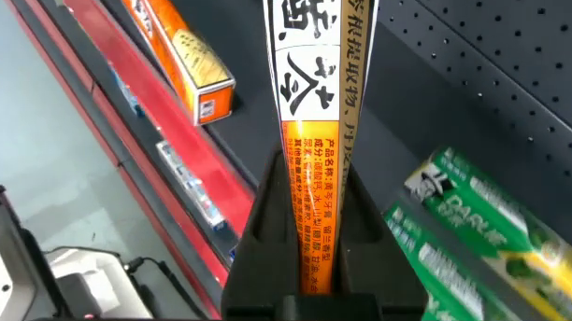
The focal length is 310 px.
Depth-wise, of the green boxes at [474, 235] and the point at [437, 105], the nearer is the green boxes at [474, 235].
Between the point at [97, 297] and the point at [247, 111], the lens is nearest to the point at [247, 111].
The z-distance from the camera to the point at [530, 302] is 26.2 centimeters.
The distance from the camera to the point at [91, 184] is 112.1 centimeters.
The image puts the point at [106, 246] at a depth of 104.0 centimeters.
